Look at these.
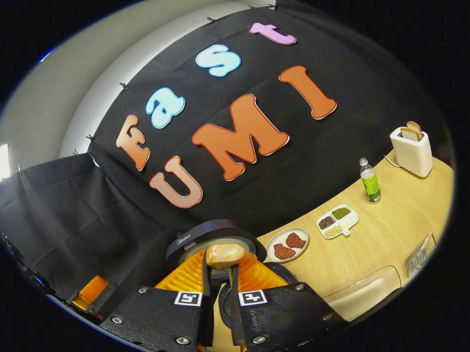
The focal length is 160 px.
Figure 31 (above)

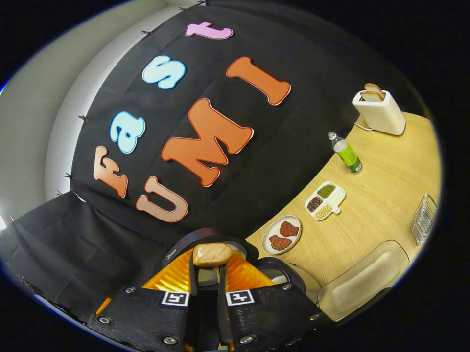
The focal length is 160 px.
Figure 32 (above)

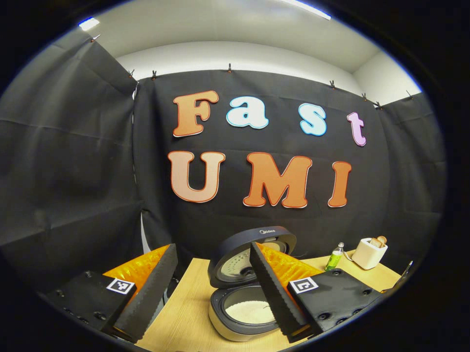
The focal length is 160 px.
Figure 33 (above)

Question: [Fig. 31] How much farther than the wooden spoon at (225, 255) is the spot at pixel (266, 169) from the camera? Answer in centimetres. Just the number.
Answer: 63.1

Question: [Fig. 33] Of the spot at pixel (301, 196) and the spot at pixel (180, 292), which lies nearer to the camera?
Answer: spot at pixel (180, 292)

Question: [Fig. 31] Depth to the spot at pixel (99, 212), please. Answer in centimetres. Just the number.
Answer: 74.3

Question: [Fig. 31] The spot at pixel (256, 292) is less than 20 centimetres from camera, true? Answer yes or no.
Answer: yes

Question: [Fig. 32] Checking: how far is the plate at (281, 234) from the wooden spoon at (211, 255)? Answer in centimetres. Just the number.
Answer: 61.0

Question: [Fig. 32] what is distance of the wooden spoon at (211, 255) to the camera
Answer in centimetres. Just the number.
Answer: 10.4

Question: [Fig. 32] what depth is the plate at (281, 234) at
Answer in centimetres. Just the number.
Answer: 62.6

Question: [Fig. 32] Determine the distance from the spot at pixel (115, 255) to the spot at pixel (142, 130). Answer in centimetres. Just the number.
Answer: 94.8

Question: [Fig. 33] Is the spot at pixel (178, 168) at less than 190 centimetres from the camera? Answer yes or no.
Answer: yes

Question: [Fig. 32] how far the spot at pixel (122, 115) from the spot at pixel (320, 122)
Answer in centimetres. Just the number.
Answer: 101.4

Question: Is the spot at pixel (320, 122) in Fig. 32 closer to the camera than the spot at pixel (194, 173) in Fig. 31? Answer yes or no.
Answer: yes

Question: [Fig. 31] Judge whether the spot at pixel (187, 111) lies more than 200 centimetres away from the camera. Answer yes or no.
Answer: no

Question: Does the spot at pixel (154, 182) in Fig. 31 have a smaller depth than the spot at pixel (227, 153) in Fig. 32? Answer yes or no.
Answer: no

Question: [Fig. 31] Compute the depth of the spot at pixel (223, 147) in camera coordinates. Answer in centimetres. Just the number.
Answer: 72.2

